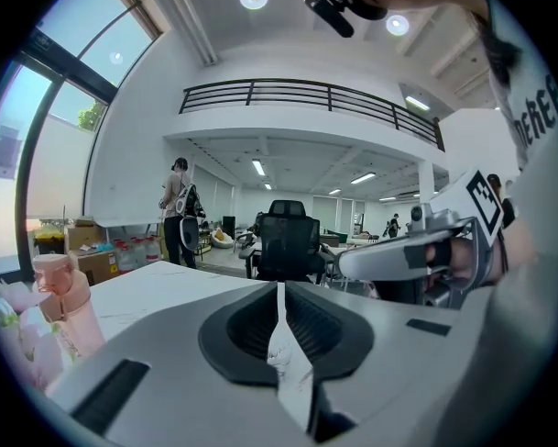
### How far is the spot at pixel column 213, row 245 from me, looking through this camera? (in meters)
~4.037 meters

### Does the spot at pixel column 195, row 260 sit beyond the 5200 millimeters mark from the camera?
no

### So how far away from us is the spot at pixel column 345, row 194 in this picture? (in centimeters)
~467.4 centimeters

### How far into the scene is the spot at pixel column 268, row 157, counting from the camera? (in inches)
~121.2 inches

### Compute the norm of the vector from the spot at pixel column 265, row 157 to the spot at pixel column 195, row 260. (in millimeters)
~2875 millimeters

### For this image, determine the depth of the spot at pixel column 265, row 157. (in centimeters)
~312.3 centimeters

